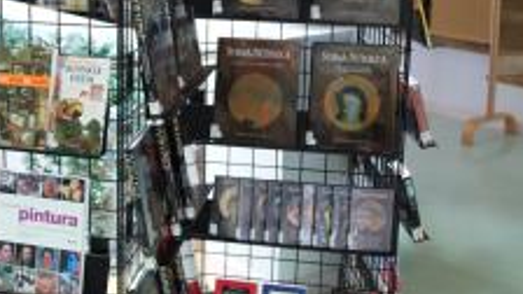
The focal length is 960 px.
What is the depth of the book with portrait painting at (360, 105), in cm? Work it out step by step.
Edges: (355, 43), (355, 151)
True size ≈ 32.9 cm
Size in the image = 151 - 43 = 108 px
Depth = focal length * true size / size in the image = 960 * 32.9 / 108 = 292.4 cm
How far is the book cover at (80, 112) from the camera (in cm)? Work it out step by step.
Edges: (83, 56), (76, 154)
True size ≈ 23.0 cm
Size in the image = sqrt((83 - 76)^2 + (154 - 56)^2) = 98 px
Depth = focal length * true size / size in the image = 960 * 23.0 / 98 = 225.3 cm
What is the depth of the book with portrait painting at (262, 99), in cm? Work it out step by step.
Edges: (257, 39), (257, 146)
True size ≈ 33.5 cm
Size in the image = 146 - 39 = 107 px
Depth = focal length * true size / size in the image = 960 * 33.5 / 107 = 300.6 cm
